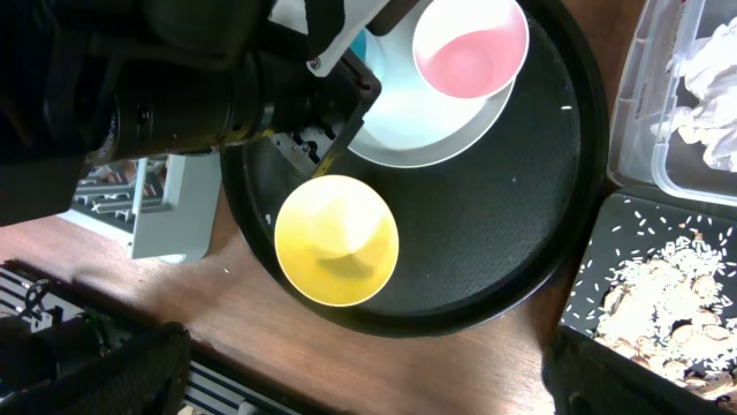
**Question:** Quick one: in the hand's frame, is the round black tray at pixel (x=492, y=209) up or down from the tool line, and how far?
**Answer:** 3.0 inches down.

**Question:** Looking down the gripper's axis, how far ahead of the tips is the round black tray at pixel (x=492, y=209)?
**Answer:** 9.6 inches.

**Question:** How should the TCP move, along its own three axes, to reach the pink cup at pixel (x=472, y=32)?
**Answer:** 3.5 inches to the right; 2.9 inches up; 10.9 inches forward.

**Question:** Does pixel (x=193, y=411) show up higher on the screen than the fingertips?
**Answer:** No.

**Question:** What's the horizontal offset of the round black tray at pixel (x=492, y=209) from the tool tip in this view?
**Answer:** 4.6 inches to the right.

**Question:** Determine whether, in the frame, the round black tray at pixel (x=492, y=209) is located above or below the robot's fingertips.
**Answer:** Above.

